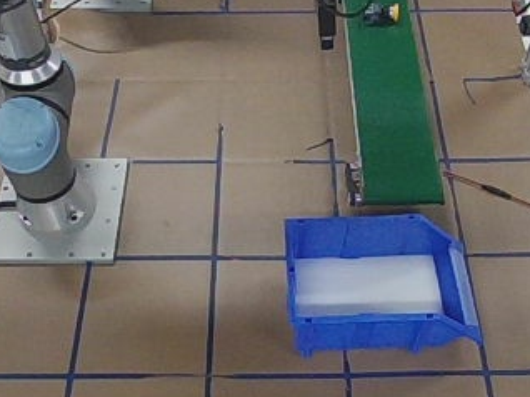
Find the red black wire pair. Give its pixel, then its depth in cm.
(492, 190), 125.3 cm
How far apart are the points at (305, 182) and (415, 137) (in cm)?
23.7
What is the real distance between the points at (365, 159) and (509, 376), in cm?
48.6
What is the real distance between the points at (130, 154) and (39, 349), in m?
0.464
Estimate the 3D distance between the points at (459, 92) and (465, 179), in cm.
25.4
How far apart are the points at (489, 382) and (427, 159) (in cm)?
44.8
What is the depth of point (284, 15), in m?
1.526
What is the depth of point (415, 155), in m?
1.216
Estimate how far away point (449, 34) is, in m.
1.498
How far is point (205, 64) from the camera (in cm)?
145.1
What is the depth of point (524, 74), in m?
1.386
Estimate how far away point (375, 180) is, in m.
1.183
